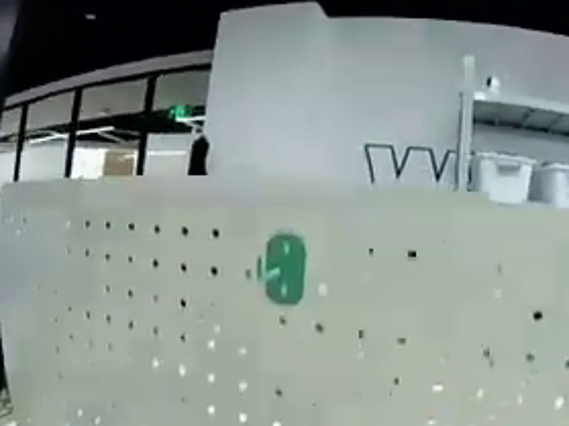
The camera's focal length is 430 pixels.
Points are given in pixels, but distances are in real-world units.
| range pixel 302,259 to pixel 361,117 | 264.8 centimetres |
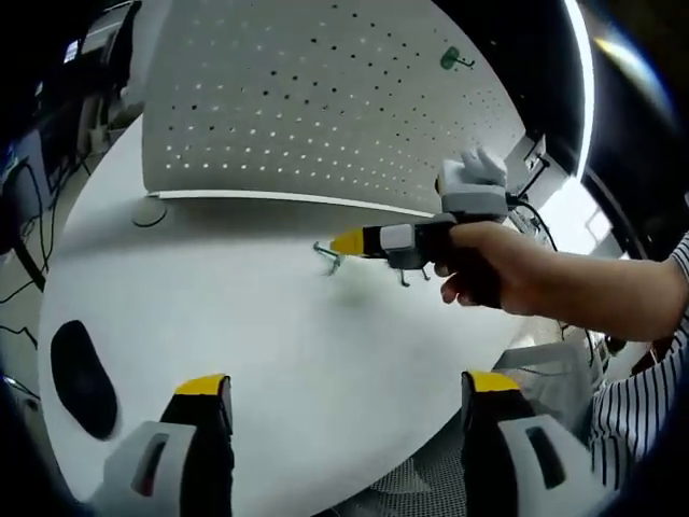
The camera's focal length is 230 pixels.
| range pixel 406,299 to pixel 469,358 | 14.4 centimetres |
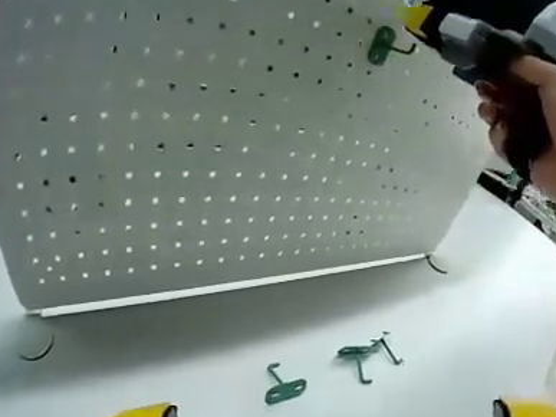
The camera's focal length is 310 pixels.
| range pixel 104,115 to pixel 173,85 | 5.8 centimetres |
